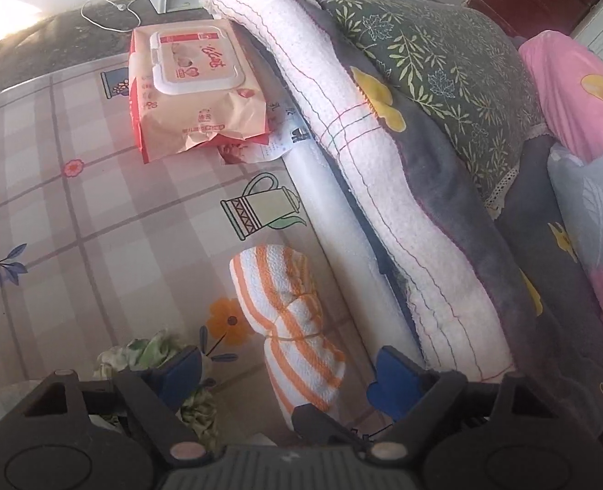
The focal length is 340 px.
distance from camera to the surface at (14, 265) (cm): 20
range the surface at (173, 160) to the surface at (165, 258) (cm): 9
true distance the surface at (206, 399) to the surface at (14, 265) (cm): 18
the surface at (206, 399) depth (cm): 18
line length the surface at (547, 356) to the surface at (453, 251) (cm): 16
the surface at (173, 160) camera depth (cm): 27
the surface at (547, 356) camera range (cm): 25
